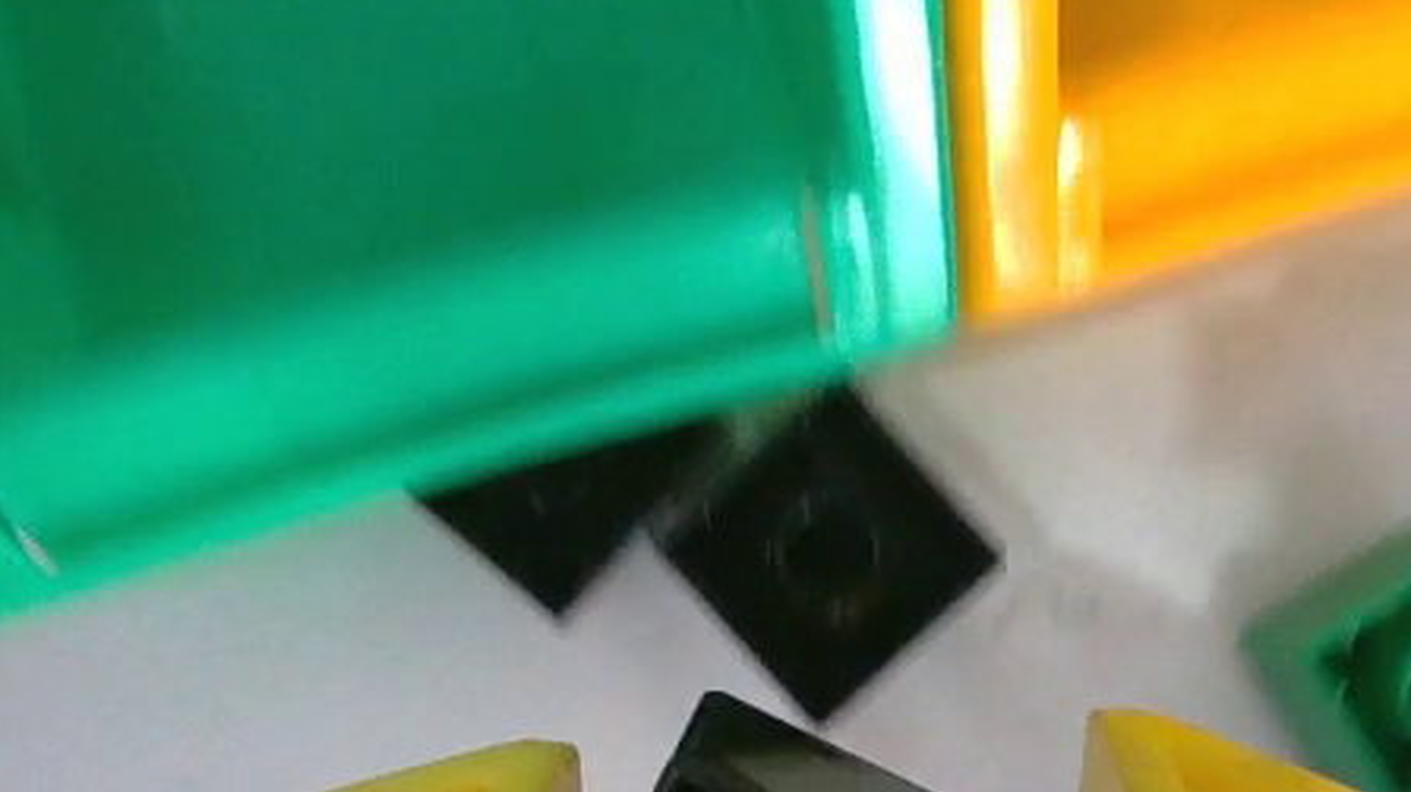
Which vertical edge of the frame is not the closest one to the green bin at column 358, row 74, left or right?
right
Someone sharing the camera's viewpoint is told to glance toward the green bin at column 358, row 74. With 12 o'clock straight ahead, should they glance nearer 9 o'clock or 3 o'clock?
9 o'clock
